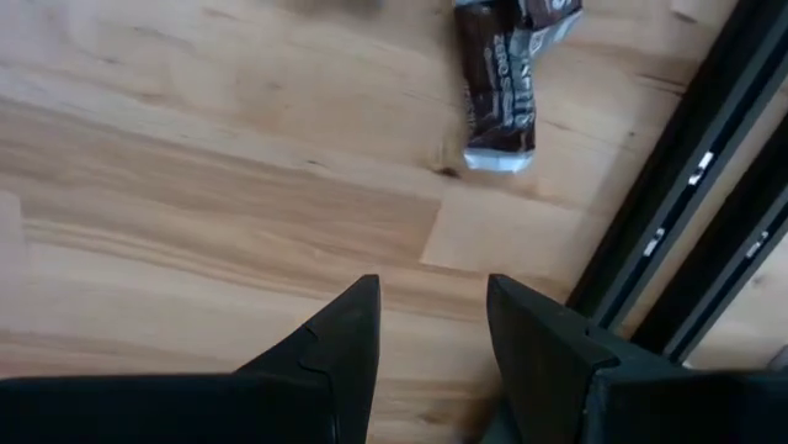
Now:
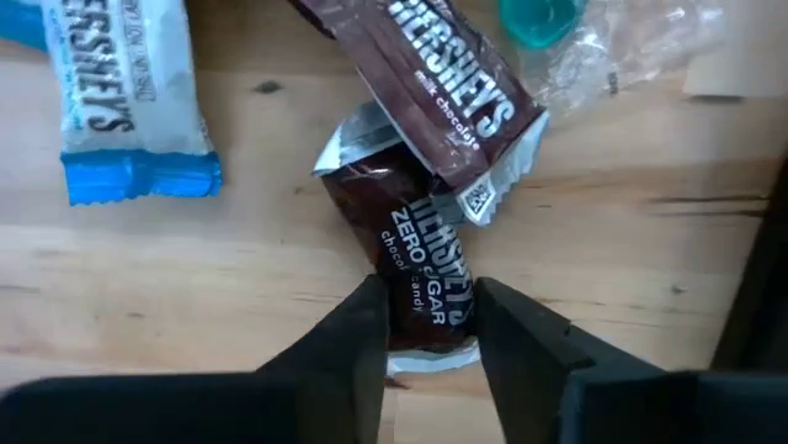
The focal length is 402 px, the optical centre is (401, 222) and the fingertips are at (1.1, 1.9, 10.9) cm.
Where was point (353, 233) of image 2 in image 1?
[458, 49]
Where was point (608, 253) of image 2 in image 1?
[604, 102]
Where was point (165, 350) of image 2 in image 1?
[289, 121]
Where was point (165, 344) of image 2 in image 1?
[291, 115]
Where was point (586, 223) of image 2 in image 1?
[598, 79]
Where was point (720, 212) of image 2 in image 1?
[665, 89]
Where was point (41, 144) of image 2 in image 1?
out of view
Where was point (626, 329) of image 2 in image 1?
[596, 155]
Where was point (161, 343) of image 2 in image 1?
[288, 114]
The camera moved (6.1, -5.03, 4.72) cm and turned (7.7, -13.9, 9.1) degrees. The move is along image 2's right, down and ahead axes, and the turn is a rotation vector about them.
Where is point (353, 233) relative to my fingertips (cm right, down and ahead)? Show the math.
In image 1: (458, 49)
Lens distortion: small
Without the rotation = (458, 49) rotated by (-7.7, 13.9, -9.1) degrees = (532, 88)
Disparity in x = 532 - 353 = 179 px
Pixels from centre = 532 - 401 = 131 px
Depth = (focal length * move right - pixels from centre * move ahead) / disparity = (402 * 6.1 - 131 * 4.72) / 179 = (2452.2 - 618.32) / 179 = 1833.88 / 179 = 10.2 cm
Right of the camera = (x - centre x) * depth / focal length = (353 - 401) * 10.2 / 402 = -1.2 cm
Down from the camera = (y - centre y) * depth / focal length = (233 - 222) * 10.2 / 402 = 0.3 cm
From the fingertips = (right, down, depth) - fingertips = (-1.2, 0.3, 10.2) - (1.1, 1.9, 10.9) = (-2.3, -1.6, -0.7) cm
Between the fingers? maybe
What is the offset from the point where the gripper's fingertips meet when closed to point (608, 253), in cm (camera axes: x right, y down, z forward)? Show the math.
In image 1: (604, 102)
Lens distortion: small
Without the rotation = (604, 102) rotated by (-7.7, 13.9, -9.1) degrees = (713, 102)
Disparity in y = 102 - 253 = -151 px
Pixels from centre = 102 - 222 = -120 px
Depth = (focal length * move down - pixels from centre * move ahead) / disparity = (402 * (-5.03) - (-120) * 4.72) / (-151) = (-2022.06 - (-566.4)) / (-151) = -1455.66 / (-151) = 9.6 cm
Right of the camera = (x - centre x) * depth / focal length = (608 - 401) * 9.6 / 402 = 4.9 cm
Down from the camera = (y - centre y) * depth / focal length = (253 - 222) * 9.6 / 402 = 0.7 cm
From the fingertips = (right, down, depth) - fingertips = (4.9, 0.7, 9.6) - (1.1, 1.9, 10.9) = (3.8, -1.2, -1.3) cm
Between the fingers? maybe
